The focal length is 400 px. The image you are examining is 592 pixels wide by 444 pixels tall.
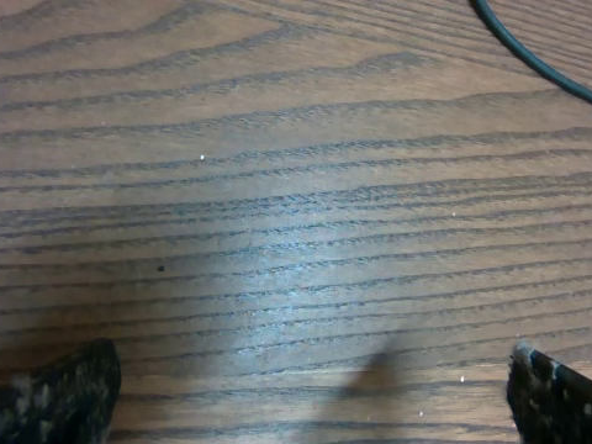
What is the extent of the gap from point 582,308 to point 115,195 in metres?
0.176

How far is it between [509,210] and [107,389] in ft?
0.484

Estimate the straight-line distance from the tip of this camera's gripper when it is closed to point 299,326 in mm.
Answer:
30

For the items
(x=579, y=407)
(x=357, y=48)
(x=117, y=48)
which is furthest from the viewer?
(x=357, y=48)

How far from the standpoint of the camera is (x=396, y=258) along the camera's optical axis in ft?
0.451

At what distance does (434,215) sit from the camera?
0.145 metres

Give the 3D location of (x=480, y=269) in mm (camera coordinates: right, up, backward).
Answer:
(69, -18, -145)

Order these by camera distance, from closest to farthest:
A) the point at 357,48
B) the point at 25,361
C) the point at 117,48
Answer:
1. the point at 25,361
2. the point at 117,48
3. the point at 357,48

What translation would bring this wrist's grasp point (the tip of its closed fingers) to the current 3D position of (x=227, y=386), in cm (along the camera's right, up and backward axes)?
(-2.4, -1.4, -2.2)

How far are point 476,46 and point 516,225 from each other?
7.8 centimetres

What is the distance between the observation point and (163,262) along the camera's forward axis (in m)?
0.119

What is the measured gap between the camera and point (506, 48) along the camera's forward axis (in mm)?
170

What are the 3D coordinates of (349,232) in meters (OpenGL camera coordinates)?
(0.018, -0.004, -0.135)

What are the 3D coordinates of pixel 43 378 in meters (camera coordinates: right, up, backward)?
(-0.045, -0.028, -0.074)

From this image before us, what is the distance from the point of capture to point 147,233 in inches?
4.72

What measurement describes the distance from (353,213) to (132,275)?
0.071m

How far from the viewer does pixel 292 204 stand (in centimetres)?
13.2

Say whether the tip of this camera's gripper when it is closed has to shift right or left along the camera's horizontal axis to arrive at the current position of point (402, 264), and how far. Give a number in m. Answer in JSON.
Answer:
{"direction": "right", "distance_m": 0.033}

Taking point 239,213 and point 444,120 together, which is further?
point 444,120

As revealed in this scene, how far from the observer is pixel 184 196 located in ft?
0.409

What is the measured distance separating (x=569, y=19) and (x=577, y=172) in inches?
3.09

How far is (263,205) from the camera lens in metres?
0.130

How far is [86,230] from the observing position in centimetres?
11.6

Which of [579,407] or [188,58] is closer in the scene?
[579,407]

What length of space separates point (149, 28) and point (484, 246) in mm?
140

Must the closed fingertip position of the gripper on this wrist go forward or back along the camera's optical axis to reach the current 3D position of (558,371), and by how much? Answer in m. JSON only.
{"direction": "back", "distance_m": 0.019}
